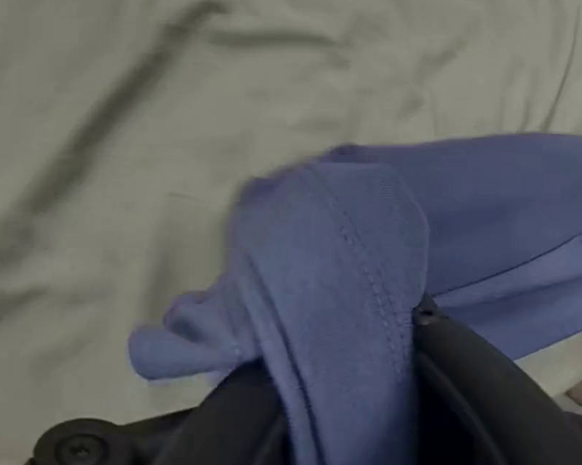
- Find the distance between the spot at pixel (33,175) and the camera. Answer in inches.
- around 8.1 inches
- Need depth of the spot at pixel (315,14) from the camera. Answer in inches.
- around 9.0 inches
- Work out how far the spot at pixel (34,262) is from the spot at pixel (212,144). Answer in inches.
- around 4.8 inches
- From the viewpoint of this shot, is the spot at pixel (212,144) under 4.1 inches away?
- no
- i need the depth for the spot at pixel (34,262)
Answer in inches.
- around 8.1 inches
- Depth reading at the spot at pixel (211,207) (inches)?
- around 8.6 inches
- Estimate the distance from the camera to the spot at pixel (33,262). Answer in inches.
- around 8.1 inches
